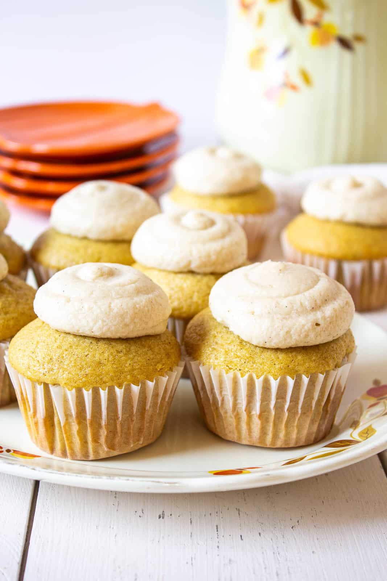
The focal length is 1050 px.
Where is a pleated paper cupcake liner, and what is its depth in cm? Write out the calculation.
Position in the image: (94, 415)
Endpoints: (24, 418), (167, 413)
Span in the image = √((167 − 24)² + (418 − 413)²) = 143 px
Actual span ≈ 5.7 cm
Depth = focal length × actual span / span in the image = 1050 × 5.7 / 143 = 41.9 cm
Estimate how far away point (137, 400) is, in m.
0.421
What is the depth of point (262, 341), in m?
0.419
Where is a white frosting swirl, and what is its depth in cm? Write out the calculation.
Position in the image: (281, 304)
Endpoints: (209, 297), (353, 312)
Span in the image = √((353 − 209)² + (312 − 297)²) = 145 px
Actual span ≈ 5.8 cm
Depth = focal length × actual span / span in the image = 1050 × 5.8 / 145 = 42.0 cm
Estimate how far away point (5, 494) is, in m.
0.409
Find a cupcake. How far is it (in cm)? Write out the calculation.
Position in the image: (96, 362)
Endpoints: (79, 458), (112, 265)
Span in the image = √((112 − 79)² + (458 − 265)²) = 196 px
Actual span ≈ 7.8 cm
Depth = focal length × actual span / span in the image = 1050 × 7.8 / 196 = 41.8 cm
